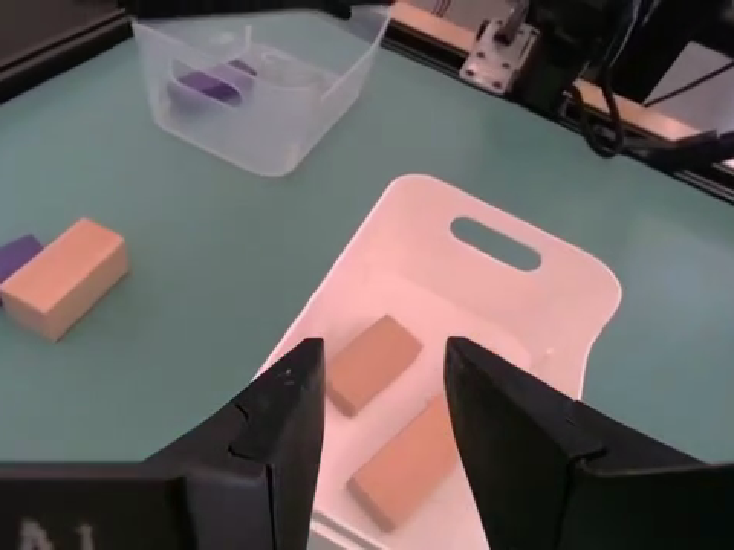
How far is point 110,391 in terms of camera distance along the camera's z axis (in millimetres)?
246

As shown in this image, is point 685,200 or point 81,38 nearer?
point 81,38

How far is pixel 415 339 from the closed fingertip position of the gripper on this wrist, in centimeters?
18.9

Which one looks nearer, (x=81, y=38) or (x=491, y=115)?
(x=81, y=38)

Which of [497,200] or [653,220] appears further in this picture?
[653,220]

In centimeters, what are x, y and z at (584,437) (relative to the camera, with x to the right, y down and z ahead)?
(2.8, 2.1, 6.4)

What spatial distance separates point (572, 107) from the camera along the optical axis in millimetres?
541

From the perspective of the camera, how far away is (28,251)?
26.5 cm

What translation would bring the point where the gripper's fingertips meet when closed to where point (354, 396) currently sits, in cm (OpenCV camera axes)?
(-1.1, 4.4, 15.1)

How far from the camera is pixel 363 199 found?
1.260 feet

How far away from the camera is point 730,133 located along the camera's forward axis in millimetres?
486

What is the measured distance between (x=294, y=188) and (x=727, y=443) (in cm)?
33.7

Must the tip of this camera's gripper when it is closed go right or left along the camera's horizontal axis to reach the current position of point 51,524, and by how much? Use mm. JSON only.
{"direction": "left", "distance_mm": 27}

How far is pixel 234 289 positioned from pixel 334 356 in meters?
0.080

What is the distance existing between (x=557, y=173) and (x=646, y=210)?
0.287 ft

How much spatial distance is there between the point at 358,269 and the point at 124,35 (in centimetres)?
33.8

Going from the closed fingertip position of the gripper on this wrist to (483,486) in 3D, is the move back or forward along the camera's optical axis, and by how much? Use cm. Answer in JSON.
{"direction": "back", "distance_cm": 2.5}

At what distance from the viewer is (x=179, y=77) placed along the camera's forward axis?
33.7 cm

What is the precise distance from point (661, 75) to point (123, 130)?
90.0 centimetres

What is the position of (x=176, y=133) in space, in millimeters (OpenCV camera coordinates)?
(-147, -109, 373)

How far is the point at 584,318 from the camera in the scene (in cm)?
28.6

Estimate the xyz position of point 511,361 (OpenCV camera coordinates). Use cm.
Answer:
(9.2, 5.5, 32.1)

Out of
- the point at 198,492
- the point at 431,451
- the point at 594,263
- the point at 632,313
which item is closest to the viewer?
the point at 198,492

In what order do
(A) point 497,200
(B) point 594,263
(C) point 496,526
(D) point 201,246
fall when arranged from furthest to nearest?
(A) point 497,200
(D) point 201,246
(B) point 594,263
(C) point 496,526

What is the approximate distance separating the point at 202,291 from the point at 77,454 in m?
0.111

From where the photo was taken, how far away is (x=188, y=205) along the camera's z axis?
33.6cm

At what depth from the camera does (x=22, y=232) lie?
0.287 meters
